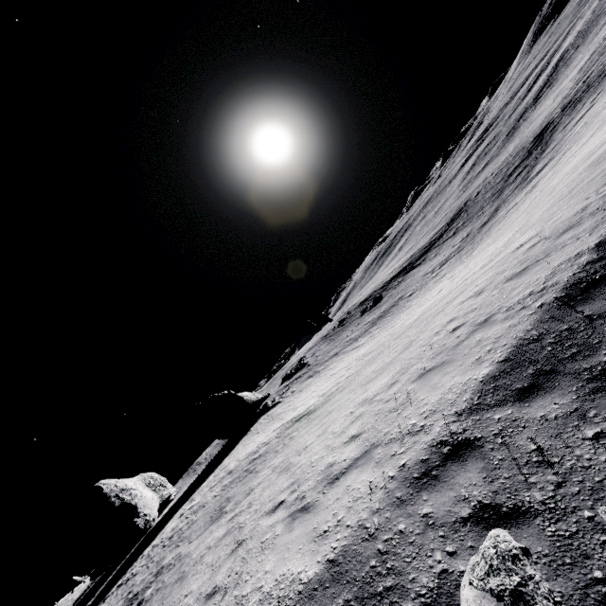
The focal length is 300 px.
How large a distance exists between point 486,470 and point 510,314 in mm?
4006

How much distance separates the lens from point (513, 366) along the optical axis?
16.8 ft

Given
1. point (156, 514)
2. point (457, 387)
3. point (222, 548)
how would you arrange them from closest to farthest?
1. point (457, 387)
2. point (222, 548)
3. point (156, 514)

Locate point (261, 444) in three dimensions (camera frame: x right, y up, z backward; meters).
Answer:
(-2.75, -9.45, -20.22)

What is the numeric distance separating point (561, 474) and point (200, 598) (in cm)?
731

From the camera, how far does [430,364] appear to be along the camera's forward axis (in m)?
7.70

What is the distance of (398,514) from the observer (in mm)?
4141

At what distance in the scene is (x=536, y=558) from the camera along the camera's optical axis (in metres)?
2.87

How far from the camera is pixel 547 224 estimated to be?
413 inches

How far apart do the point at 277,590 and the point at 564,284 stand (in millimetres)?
7417

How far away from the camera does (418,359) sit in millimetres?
8719

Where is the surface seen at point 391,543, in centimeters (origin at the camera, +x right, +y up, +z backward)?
(113, -307, -386)

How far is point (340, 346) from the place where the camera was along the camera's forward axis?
126 feet

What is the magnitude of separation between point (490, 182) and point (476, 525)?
50475mm

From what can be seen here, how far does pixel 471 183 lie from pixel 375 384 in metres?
59.9

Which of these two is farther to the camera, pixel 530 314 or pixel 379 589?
pixel 530 314

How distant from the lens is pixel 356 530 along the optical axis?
4.34 meters

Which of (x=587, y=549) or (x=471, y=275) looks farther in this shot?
(x=471, y=275)

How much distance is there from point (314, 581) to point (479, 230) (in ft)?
116

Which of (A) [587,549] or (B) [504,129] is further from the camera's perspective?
(B) [504,129]

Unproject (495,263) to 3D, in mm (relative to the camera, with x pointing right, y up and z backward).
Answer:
(7452, 1520, -11719)

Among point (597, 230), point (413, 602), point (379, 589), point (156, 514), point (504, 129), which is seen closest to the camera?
point (413, 602)

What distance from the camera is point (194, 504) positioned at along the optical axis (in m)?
20.1
